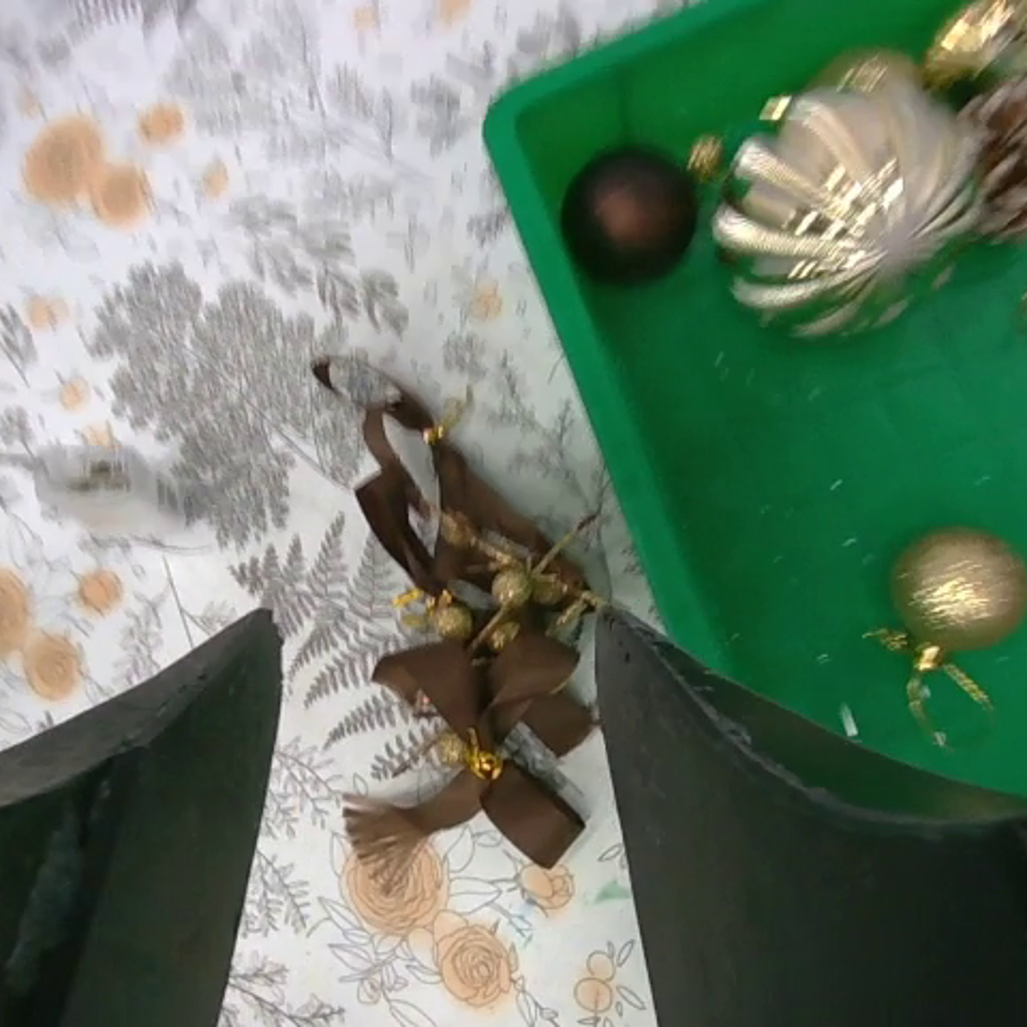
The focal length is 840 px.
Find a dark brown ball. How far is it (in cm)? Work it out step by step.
Pixel: (627, 210)
Edge pixels: (627, 146), (627, 285)
Span in the image = 285 - 146 = 139 px
Physical span ≈ 4.6 cm
Distance = focal length * physical span / span in the image = 840 * 4.6 / 139 = 27.8 cm
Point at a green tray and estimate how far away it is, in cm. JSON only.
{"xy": [713, 535], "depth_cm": 29.9}
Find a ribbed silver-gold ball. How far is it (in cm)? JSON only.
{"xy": [852, 182], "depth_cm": 23.7}
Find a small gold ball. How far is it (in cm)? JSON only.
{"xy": [959, 585], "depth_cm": 24.6}
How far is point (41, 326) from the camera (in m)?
0.39
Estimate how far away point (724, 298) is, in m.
0.31
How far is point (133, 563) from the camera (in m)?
0.36
